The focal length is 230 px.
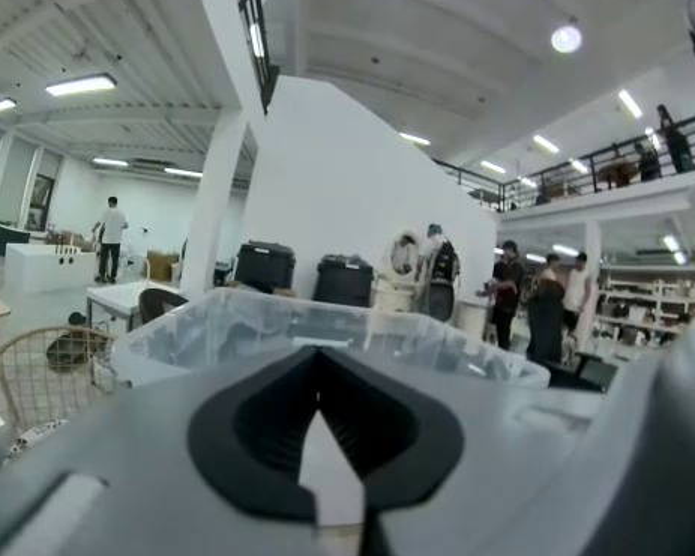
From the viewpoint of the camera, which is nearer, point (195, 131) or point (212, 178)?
point (212, 178)

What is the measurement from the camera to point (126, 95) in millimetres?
1416

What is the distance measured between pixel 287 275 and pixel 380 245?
1478mm

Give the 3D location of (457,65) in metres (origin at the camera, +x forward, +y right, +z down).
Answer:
(3.882, 2.948, -4.983)

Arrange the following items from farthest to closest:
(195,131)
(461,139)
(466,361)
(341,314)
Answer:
(461,139) > (195,131) > (341,314) > (466,361)

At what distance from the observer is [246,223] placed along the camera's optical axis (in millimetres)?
2664

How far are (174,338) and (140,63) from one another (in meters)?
2.837

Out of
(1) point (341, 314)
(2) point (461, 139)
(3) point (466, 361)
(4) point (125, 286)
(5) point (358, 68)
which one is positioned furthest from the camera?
(2) point (461, 139)

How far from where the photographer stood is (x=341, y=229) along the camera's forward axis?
298.4cm

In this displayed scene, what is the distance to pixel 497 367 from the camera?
438 mm

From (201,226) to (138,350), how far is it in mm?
1983

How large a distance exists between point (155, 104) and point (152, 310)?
2886mm

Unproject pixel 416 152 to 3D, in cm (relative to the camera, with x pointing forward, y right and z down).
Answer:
(320.4, 115.0, -193.2)

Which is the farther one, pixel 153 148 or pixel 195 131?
pixel 153 148

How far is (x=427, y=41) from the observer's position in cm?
335.8

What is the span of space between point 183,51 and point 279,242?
2.366 meters

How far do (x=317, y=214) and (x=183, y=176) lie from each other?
3.643 metres

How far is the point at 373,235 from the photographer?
3.115m

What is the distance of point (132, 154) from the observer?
2.917 metres

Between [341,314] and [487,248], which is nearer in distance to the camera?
[341,314]

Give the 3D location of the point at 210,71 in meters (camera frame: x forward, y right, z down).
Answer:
(1.137, -1.065, -1.643)

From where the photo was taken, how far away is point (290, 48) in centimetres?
306.0

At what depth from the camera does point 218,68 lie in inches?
43.65
